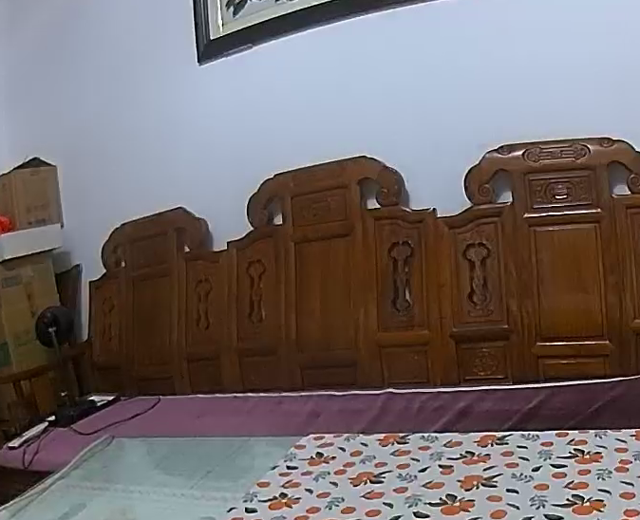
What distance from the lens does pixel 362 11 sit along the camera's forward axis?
173.3 cm

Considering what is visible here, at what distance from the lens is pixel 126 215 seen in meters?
2.221

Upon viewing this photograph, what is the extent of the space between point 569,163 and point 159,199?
141.9 cm

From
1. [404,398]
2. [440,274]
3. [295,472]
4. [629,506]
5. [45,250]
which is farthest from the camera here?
[45,250]

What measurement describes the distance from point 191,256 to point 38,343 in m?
0.709

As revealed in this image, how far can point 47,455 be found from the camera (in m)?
1.538

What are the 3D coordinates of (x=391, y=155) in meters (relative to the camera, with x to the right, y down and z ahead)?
(0.202, -0.318, 1.735)

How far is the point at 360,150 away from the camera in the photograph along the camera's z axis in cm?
177.8

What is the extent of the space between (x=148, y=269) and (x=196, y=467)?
125.9cm

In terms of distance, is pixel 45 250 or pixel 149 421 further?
pixel 45 250

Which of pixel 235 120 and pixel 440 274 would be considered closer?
pixel 440 274

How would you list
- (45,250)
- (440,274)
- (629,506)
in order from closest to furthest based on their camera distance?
1. (629,506)
2. (440,274)
3. (45,250)

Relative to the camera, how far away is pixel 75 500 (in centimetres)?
92.0

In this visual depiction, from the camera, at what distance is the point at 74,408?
6.415ft

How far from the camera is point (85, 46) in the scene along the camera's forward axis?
7.439 ft

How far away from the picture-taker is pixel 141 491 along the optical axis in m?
0.918

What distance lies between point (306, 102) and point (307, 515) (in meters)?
1.407

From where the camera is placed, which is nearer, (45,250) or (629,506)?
(629,506)

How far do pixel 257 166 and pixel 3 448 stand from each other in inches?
49.06

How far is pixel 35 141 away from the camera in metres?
2.450

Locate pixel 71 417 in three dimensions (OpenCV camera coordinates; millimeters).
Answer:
(-878, 484, 1853)

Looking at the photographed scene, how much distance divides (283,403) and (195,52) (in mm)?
1293

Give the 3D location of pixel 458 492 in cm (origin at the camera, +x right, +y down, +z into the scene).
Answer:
(17.8, 30.3, 70.6)
